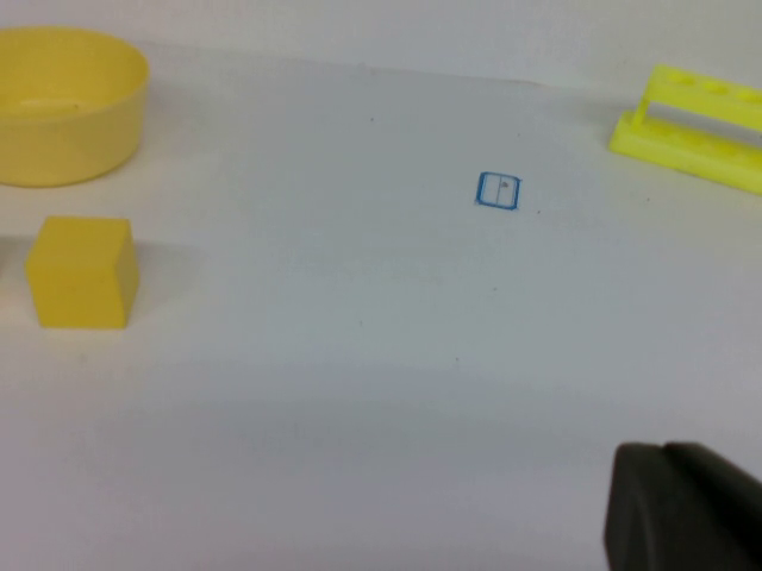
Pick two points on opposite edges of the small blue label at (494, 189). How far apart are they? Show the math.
Real size ≈ 2.6 cm
Edges: (478, 187), (519, 194)
Size in pixels = √((519 - 478)² + (194 - 187)²) = 42 px
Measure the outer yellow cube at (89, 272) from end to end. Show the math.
Real size ≈ 5.0 cm
Edges: (26, 272), (137, 272)
Size in pixels = 137 - 26 = 111 px
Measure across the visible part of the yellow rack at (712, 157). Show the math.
Real size ≈ 6.3 cm
Edges: (684, 172), (712, 77)
Size in pixels = √((712 - 684)² + (172 - 77)²) = 99 px
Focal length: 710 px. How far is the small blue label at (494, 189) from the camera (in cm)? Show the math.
Depth = focal length × real size / size in pixels = 710 × 2.6 / 42 = 44.0 cm
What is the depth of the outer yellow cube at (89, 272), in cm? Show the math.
Depth = focal length × real size / size in pixels = 710 × 5.0 / 111 = 32.0 cm
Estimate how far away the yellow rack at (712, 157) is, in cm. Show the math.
Depth = focal length × real size / size in pixels = 710 × 6.3 / 99 = 45.2 cm
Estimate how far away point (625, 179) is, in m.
0.474
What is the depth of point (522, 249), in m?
0.408
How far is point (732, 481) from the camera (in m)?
0.099
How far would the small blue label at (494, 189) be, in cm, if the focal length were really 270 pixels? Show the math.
Depth = focal length × real size / size in pixels = 270 × 2.6 / 42 = 16.7 cm
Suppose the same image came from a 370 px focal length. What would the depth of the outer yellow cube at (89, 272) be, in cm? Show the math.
Depth = focal length × real size / size in pixels = 370 × 5.0 / 111 = 16.7 cm
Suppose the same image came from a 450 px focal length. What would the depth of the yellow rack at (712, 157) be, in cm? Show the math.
Depth = focal length × real size / size in pixels = 450 × 6.3 / 99 = 28.6 cm
